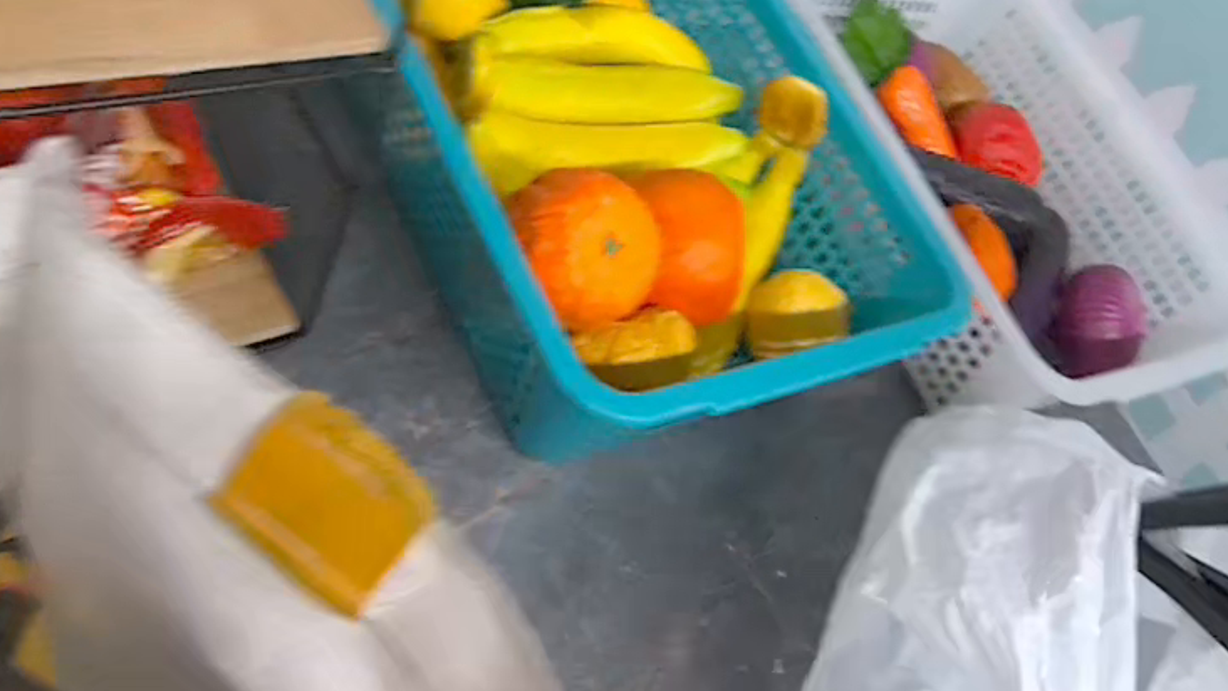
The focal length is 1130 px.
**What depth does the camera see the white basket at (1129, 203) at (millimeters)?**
~797 millimeters

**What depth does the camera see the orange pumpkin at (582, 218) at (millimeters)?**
~471 millimeters

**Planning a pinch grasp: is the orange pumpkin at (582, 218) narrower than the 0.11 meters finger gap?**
Yes

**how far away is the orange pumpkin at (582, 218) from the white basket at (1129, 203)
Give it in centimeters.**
~47.9 centimeters

